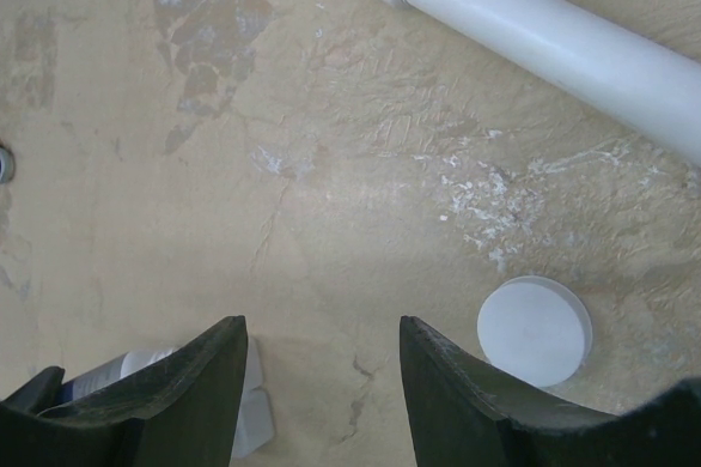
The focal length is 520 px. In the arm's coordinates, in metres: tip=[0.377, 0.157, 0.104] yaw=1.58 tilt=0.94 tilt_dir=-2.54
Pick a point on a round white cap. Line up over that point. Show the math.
Round white cap: pixel (535, 329)
Where the gripper would land: (452, 270)
Offset right in the image ≈ 0.037 m
Offset up in the image ≈ -0.017 m
Image right, in the arm's axes = (cos(yaw), sin(yaw)) = (cos(1.58), sin(1.58)) = (-0.009, 1.000)
Image up, in the arm's axes = (-sin(yaw), cos(yaw)) = (-1.000, -0.009)
Move = offset right × image right + offset up × image up = 0.037 × (-0.009, 1.000) + (-0.017) × (-1.000, -0.009) = (0.017, 0.037) m
Goal = tip + move = (0.377, 0.157) + (0.017, 0.037) = (0.394, 0.194) m
Distance to move = √(0.017² + 0.037²) = 0.041 m
Lined up already (within 0.02 m)? 0.041 ≥ 0.02, so no
